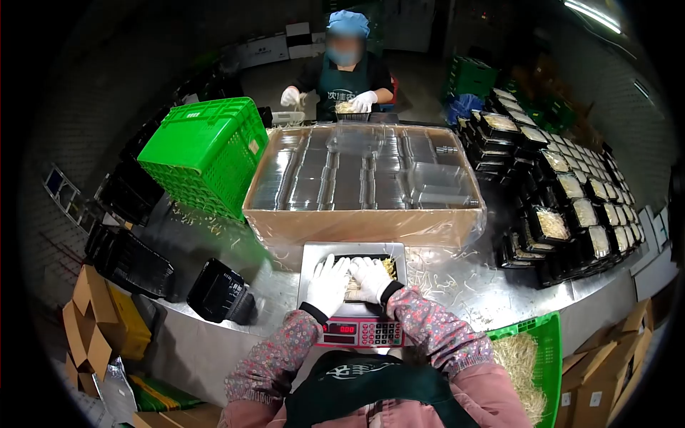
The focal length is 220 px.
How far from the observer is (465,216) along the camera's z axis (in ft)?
1.964

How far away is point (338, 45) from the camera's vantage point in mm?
799

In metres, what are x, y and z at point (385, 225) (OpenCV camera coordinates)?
(0.102, 0.042, 0.634)

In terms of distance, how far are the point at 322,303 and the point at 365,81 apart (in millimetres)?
1081

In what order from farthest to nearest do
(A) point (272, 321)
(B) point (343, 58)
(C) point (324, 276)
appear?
1. (B) point (343, 58)
2. (A) point (272, 321)
3. (C) point (324, 276)

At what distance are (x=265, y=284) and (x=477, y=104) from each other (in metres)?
2.789

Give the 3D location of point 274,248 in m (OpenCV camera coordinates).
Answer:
(-0.272, 0.131, 0.747)

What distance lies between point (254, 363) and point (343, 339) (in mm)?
283

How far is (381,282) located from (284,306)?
14.19 inches

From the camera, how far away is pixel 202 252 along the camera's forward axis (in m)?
0.741

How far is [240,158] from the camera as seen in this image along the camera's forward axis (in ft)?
2.322

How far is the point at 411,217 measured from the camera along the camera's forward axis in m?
0.606

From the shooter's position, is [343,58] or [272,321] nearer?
[272,321]

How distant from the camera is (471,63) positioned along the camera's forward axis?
7.193 ft

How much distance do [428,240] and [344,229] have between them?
28.5 cm

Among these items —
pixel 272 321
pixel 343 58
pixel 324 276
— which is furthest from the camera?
pixel 343 58

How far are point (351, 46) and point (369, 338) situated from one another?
1.143 m

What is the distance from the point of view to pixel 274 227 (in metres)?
0.641

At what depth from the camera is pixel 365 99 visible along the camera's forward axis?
36.34 inches

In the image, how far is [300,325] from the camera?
0.388 m

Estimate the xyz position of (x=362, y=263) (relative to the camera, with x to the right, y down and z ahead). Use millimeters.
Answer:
(28, 126, 518)

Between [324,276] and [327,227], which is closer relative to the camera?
[324,276]

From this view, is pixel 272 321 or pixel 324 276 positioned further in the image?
pixel 272 321
